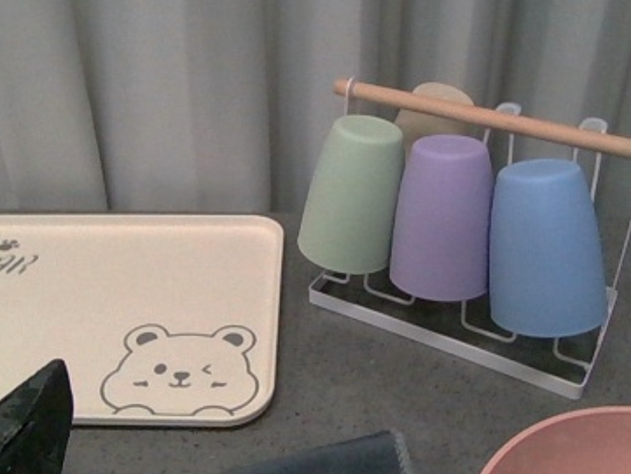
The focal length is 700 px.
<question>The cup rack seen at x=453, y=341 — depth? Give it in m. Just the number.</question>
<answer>0.547</answer>
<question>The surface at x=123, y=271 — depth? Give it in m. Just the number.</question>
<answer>0.639</answer>
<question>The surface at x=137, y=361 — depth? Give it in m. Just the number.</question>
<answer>0.536</answer>
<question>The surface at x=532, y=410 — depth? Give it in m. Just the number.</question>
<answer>0.500</answer>
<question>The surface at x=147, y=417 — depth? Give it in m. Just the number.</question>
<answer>0.480</answer>
